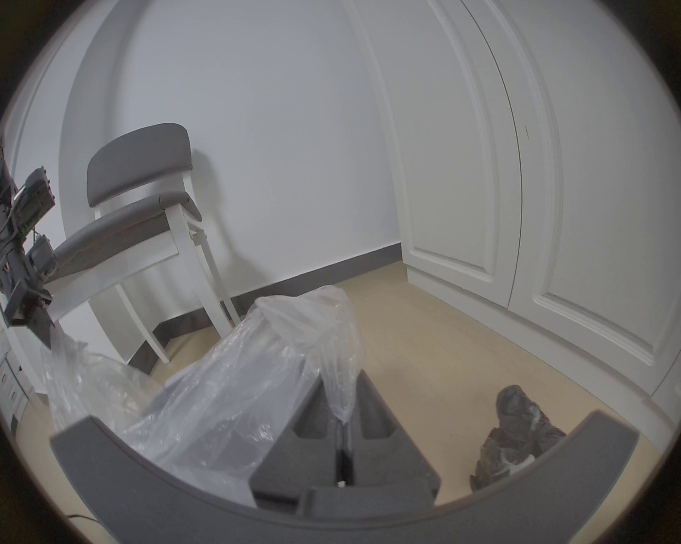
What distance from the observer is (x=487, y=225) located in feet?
1.03

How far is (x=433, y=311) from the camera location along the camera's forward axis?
20.21 inches

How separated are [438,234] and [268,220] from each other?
58.5 cm

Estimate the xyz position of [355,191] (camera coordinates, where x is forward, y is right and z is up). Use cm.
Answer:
(73.6, 6.5, 34.4)

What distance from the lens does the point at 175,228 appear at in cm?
20.2

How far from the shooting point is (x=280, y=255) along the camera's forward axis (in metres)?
0.72

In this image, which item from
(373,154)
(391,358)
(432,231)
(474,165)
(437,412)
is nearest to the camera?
(437,412)

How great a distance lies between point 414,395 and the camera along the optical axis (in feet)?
0.98

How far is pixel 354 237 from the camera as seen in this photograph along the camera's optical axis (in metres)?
0.80

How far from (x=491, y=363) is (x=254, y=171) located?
2.954 feet

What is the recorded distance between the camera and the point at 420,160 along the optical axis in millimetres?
420

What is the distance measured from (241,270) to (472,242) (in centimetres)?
77.0

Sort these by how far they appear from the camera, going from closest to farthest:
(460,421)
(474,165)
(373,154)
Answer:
(460,421)
(474,165)
(373,154)

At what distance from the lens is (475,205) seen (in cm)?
32.7

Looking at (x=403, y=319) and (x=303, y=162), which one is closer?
(x=403, y=319)

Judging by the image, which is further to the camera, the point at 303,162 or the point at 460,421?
the point at 303,162

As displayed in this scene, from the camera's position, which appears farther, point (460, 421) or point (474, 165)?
point (474, 165)

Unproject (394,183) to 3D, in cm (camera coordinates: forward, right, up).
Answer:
(55.5, 18.0, 29.5)

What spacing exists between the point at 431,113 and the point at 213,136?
0.70 meters

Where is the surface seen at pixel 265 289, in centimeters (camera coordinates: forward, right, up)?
(73.0, -31.3, -7.0)

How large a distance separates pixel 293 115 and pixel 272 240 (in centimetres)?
49.3

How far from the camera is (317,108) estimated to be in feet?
1.85

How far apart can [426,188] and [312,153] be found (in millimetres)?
452
